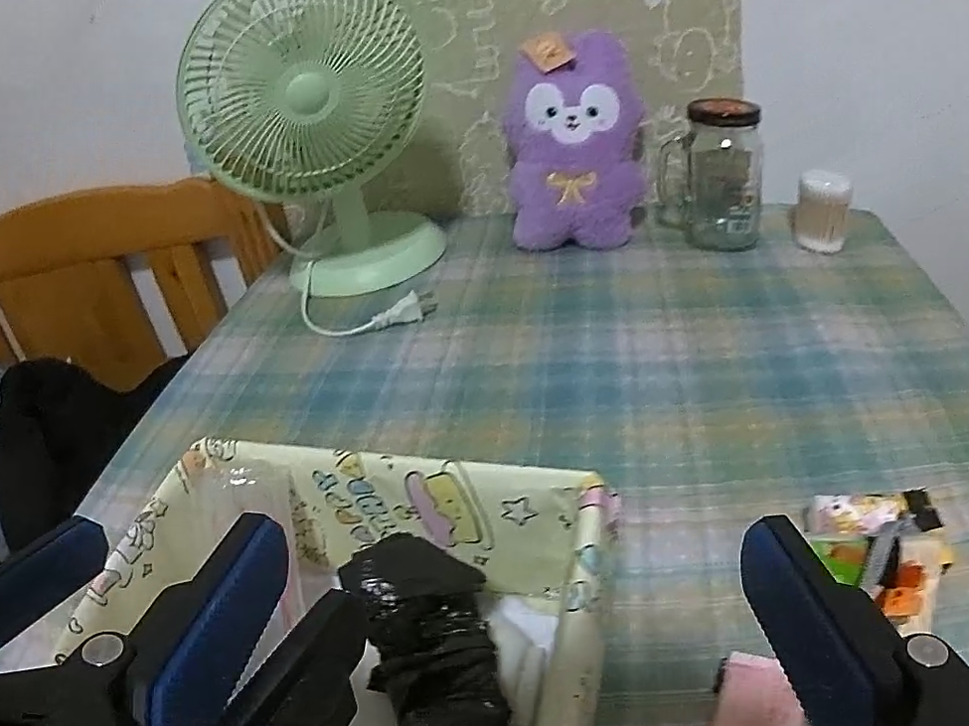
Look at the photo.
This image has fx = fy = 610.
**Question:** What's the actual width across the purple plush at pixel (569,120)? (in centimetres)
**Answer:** 12.6 centimetres.

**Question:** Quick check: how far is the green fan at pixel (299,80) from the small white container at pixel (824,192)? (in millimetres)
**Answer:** 489 millimetres.

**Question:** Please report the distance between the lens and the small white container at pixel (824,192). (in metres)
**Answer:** 0.532 metres.

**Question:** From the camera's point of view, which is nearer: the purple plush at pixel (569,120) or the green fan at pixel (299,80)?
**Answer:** The green fan.

